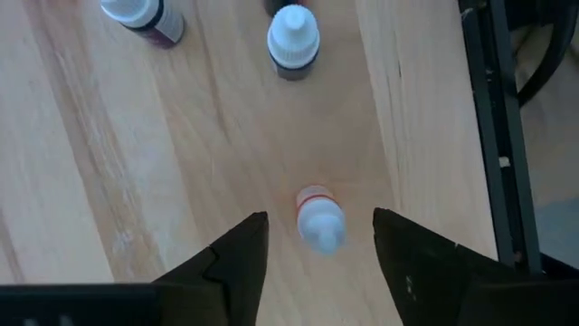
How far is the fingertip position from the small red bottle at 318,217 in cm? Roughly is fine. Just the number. 1
